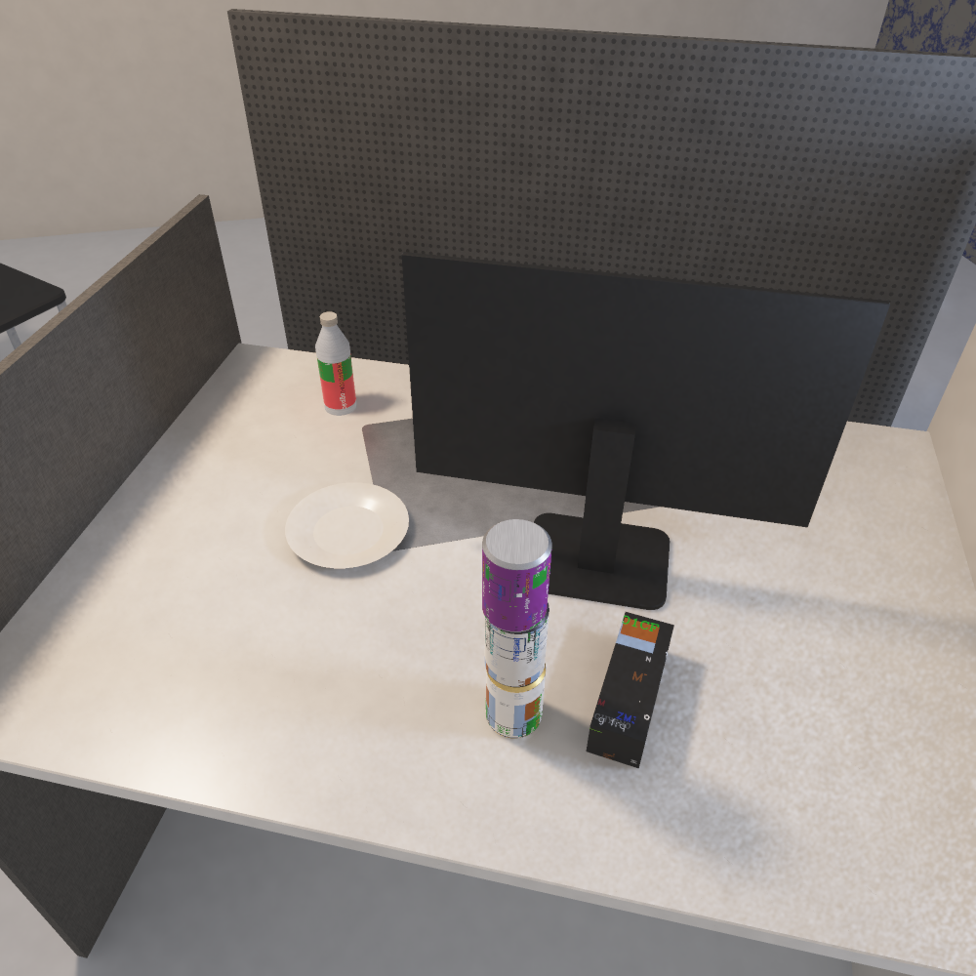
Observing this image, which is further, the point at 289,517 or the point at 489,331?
the point at 289,517

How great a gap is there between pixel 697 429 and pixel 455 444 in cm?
34.1

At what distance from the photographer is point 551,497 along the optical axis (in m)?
1.41

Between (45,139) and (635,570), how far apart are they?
348.9cm

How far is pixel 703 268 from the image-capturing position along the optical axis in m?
1.71

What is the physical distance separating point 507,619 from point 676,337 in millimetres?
404

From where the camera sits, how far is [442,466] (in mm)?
1233

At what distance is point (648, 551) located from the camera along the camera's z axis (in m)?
1.31

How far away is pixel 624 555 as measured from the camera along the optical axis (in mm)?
1299

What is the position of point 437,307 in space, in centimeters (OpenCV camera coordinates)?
(-6.4, -22.9, 105.6)

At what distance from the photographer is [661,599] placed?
48.53 inches

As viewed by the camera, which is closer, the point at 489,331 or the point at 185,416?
the point at 489,331

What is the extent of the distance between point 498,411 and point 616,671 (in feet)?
1.25

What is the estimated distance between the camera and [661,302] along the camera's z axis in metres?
0.99

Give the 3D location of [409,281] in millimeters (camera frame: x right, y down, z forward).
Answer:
(-98, -259, 1039)

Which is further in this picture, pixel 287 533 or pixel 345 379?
pixel 345 379

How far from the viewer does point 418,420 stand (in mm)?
1184
